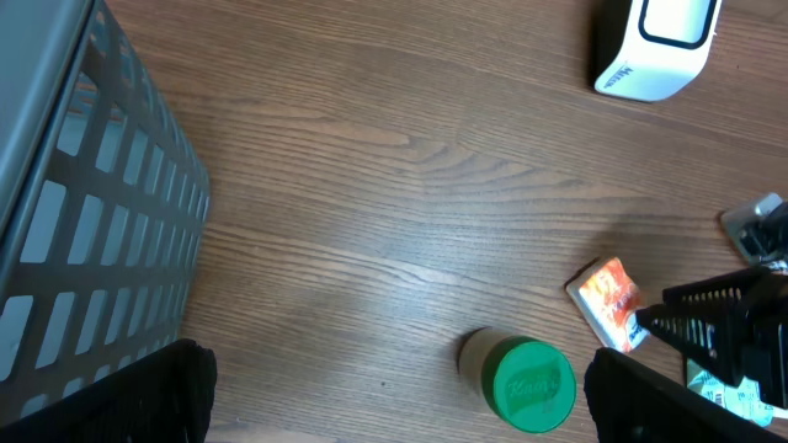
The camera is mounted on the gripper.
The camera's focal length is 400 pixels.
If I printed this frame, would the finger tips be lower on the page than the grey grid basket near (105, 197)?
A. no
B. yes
B
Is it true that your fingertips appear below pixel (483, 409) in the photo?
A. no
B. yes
A
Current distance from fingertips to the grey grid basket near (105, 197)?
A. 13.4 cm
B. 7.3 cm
A
